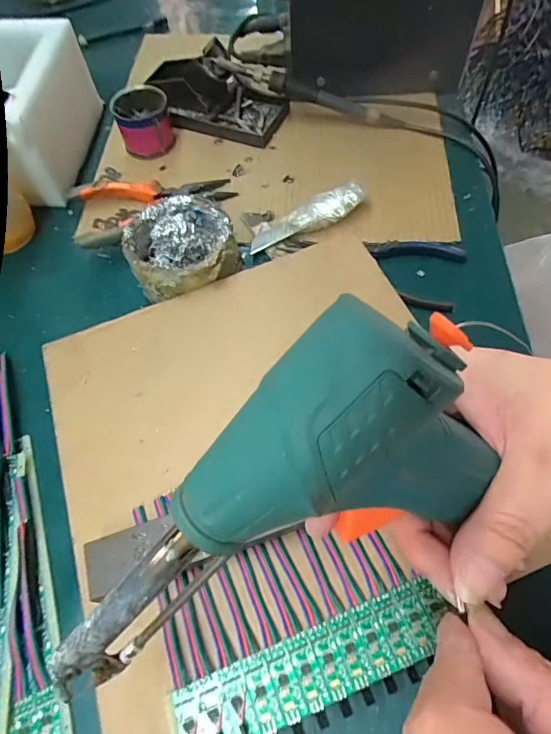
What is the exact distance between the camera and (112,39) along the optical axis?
625mm

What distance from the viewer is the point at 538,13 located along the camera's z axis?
157.2 centimetres

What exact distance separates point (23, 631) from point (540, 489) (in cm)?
29.2

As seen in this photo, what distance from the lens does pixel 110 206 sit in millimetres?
449

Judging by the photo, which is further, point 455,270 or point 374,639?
point 455,270

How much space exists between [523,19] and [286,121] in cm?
169.7

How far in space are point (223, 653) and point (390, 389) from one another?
0.19 m

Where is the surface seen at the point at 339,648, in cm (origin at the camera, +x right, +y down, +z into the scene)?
(3.2, 14.2, 22.8)

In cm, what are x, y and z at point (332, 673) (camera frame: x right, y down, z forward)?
(2.8, 15.1, 22.3)

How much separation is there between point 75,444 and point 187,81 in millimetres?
385

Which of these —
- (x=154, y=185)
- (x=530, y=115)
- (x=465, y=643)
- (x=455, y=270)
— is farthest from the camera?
(x=530, y=115)

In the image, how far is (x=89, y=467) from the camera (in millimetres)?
287

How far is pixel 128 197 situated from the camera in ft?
1.46

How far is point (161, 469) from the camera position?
0.932ft

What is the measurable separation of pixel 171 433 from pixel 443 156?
373 mm

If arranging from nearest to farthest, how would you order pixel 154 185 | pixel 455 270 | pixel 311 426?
pixel 311 426 → pixel 455 270 → pixel 154 185

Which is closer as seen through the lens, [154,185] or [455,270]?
[455,270]

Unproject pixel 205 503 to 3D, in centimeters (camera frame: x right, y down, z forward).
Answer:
(-2.1, 4.0, 13.4)

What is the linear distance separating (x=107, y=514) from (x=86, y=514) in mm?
13

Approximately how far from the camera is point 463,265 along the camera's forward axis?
1.271 ft

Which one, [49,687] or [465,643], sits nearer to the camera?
[465,643]

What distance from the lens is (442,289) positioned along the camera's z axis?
37.5 cm

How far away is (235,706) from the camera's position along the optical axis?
219 mm
